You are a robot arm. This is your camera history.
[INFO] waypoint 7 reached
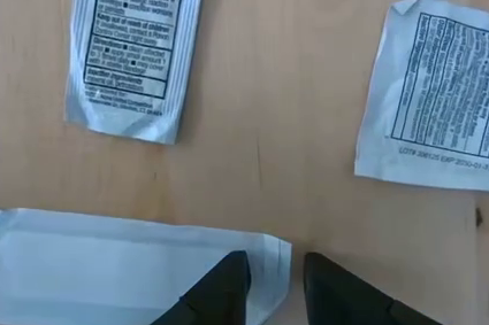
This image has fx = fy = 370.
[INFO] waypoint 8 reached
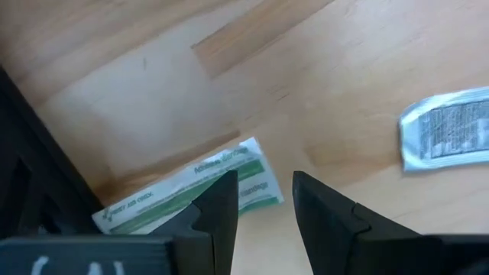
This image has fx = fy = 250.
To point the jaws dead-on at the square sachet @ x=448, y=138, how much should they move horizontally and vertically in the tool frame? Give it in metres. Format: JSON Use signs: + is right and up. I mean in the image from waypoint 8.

{"right_m": 0.075, "up_m": 0.021}

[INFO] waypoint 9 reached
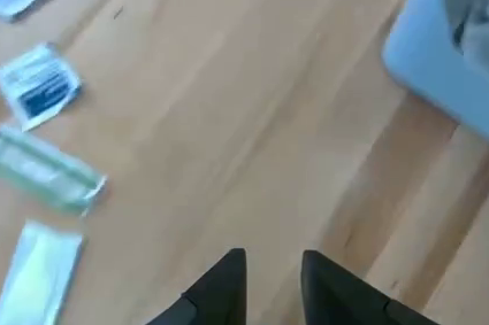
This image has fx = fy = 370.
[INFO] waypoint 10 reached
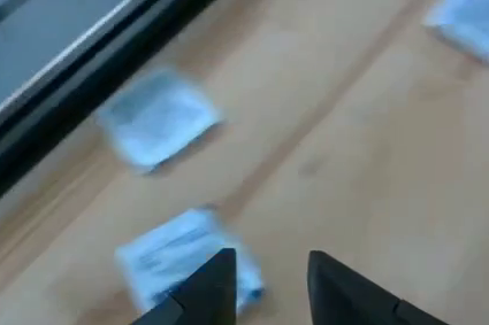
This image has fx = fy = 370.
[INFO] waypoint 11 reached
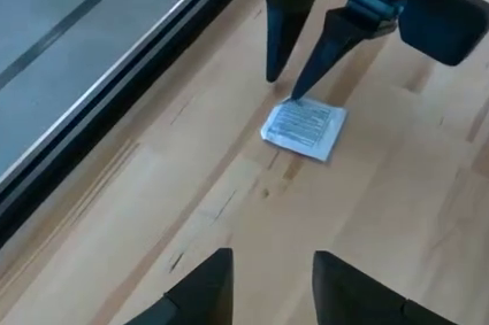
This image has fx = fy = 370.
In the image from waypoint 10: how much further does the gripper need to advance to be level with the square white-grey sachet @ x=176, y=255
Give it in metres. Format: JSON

{"value_m": 0.053}

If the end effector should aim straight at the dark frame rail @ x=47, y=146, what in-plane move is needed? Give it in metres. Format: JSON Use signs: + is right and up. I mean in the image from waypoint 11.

{"right_m": -0.150, "up_m": 0.006}

